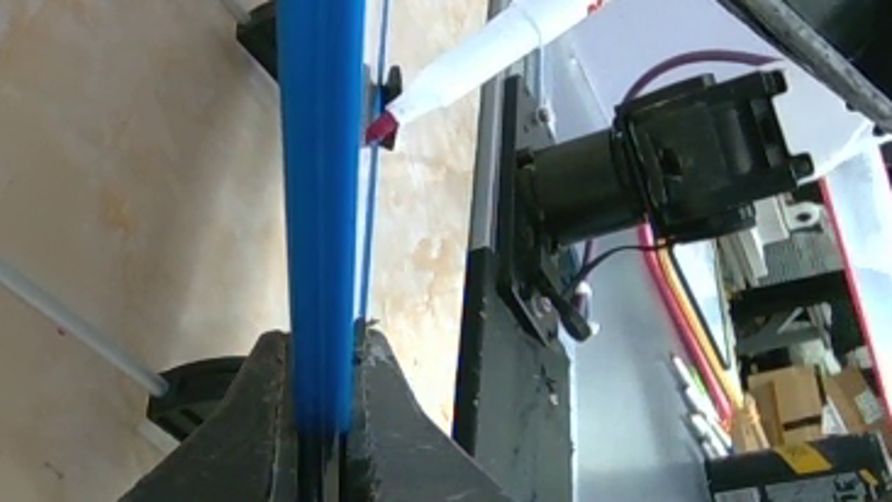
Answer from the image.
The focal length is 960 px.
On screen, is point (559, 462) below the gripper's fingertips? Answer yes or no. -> Yes.
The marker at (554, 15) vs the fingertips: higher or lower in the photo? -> Higher.
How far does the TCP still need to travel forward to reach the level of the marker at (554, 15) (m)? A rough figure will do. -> 0.06
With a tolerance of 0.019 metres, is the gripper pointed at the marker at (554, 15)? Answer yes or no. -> No.
